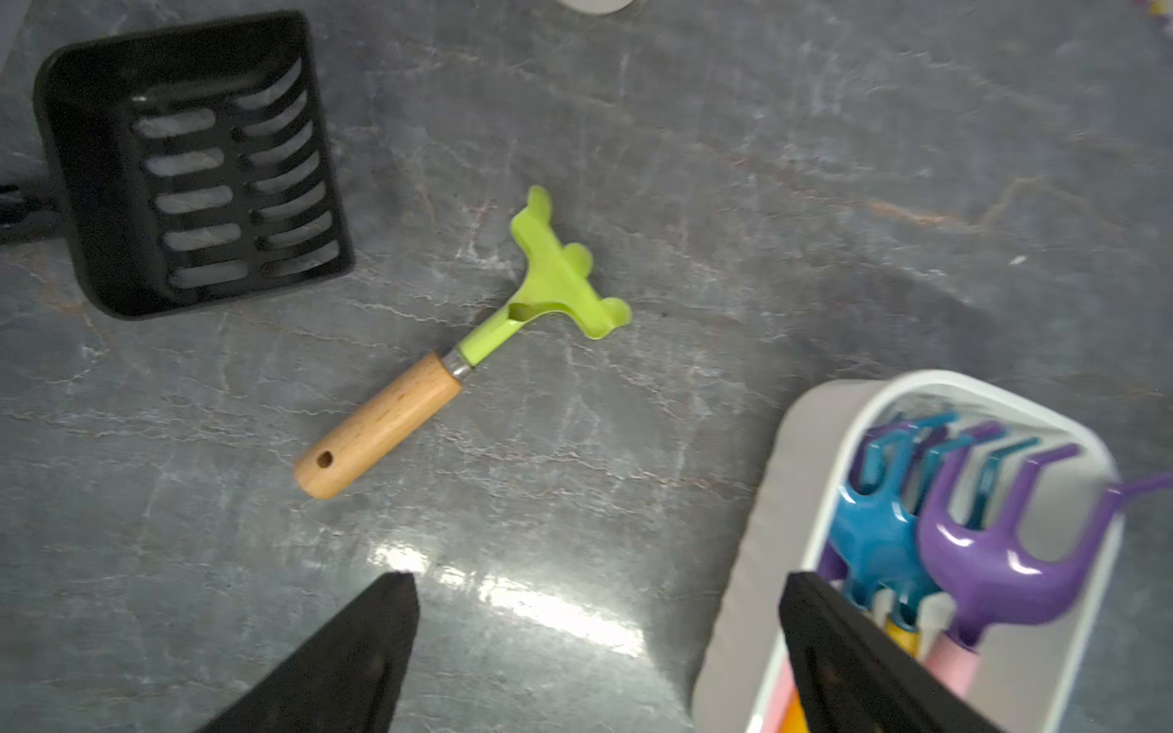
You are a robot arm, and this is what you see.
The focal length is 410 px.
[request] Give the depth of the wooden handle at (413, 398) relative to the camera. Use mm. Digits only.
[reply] 189
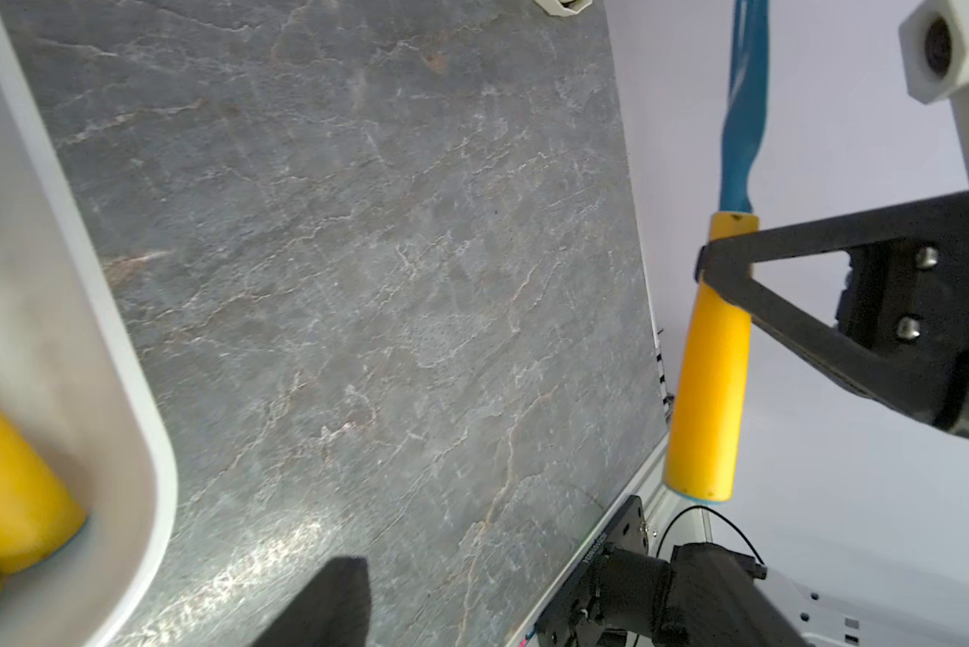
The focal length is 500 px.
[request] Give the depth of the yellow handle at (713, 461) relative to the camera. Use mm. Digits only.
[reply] 159
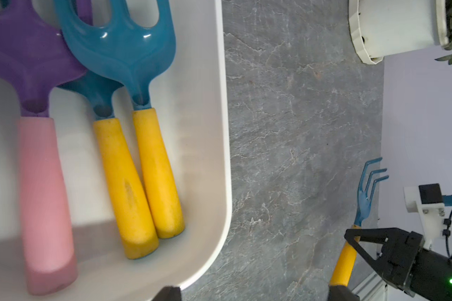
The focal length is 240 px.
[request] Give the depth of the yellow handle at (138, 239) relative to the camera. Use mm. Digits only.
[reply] 179
